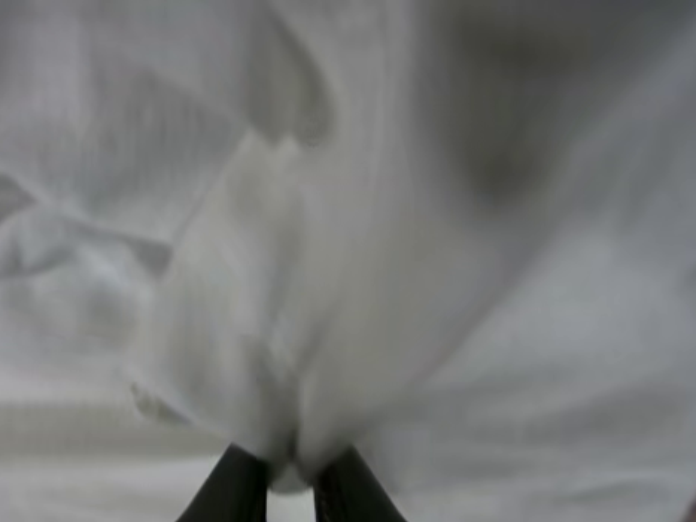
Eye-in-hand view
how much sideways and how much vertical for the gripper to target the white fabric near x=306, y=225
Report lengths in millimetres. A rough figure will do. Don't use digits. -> right one millimetre, up forty-two millimetres
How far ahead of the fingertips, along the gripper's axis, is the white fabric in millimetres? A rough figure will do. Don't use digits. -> nine millimetres
